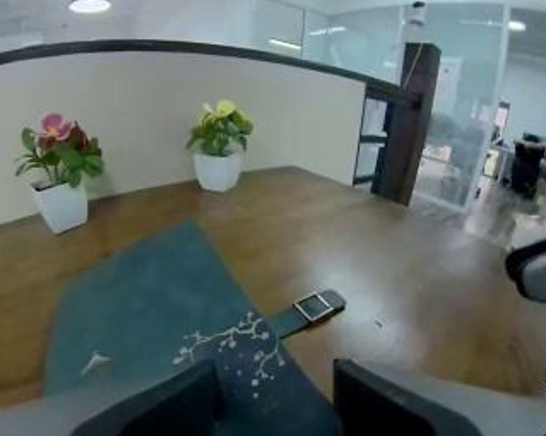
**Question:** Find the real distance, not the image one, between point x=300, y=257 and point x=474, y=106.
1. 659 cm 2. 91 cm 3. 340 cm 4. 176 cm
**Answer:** 3

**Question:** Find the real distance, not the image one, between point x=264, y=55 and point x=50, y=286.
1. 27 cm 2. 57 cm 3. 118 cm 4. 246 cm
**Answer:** 2

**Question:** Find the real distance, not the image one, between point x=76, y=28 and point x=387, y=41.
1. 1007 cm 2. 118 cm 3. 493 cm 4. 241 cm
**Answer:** 3

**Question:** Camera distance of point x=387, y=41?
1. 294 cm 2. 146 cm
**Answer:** 1

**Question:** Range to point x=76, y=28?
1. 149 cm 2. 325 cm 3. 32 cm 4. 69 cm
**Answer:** 2

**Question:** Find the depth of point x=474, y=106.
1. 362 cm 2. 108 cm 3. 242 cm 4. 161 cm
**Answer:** 3

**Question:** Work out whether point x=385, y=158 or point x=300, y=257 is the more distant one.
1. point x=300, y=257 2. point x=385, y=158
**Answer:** 2

